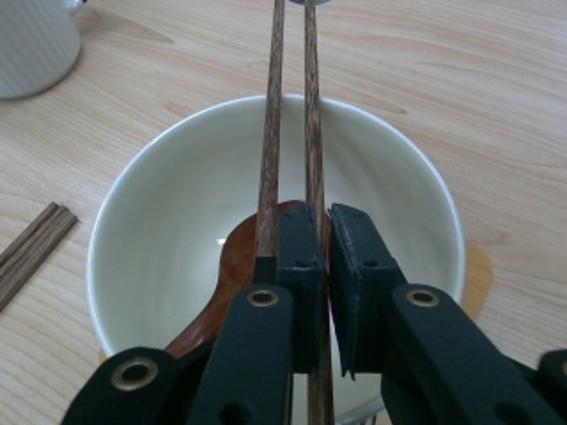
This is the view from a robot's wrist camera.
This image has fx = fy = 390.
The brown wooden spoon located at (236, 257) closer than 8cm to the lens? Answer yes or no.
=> no
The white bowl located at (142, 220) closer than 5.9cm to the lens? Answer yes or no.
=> no
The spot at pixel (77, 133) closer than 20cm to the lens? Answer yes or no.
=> no
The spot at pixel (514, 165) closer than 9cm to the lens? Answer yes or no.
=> no
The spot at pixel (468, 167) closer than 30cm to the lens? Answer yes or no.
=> yes
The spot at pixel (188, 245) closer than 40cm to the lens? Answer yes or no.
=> yes
